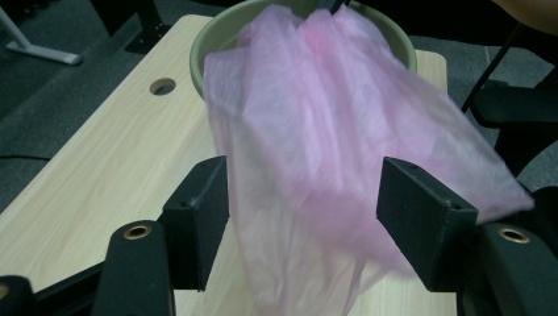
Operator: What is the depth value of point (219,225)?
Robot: I'd say 90 millimetres.
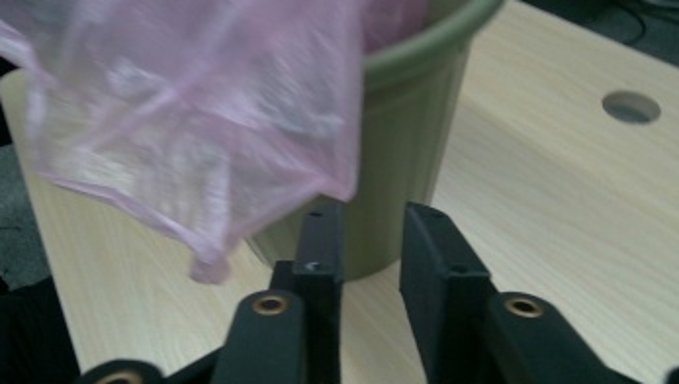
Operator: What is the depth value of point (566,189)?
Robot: I'd say 358 millimetres.
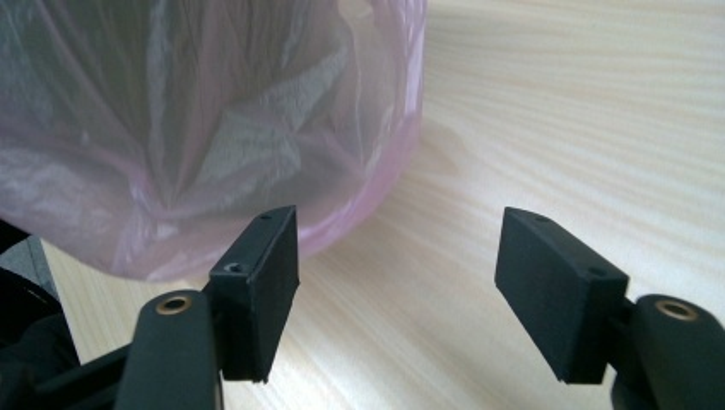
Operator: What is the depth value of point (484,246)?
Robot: I'd say 190 millimetres.
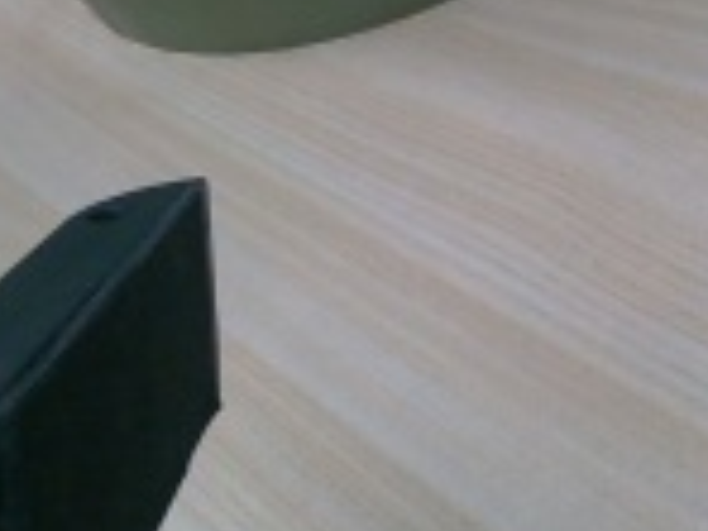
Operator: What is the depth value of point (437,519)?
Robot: I'd say 143 millimetres.
